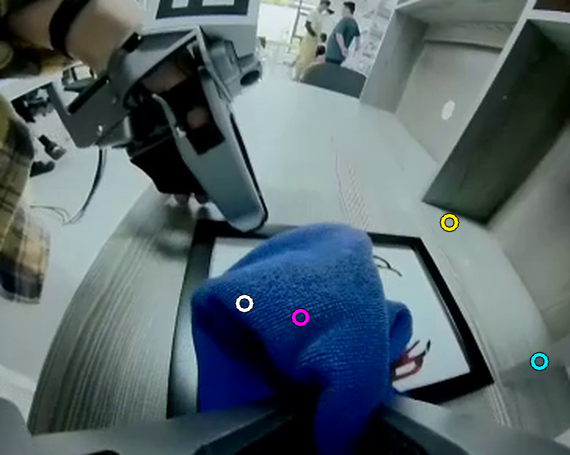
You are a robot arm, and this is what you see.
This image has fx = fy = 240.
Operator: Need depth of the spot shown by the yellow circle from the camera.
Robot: Around 0.280m.
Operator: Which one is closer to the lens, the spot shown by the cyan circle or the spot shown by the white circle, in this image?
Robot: The spot shown by the white circle.
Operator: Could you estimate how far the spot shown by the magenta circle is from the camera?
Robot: Around 0.085m.
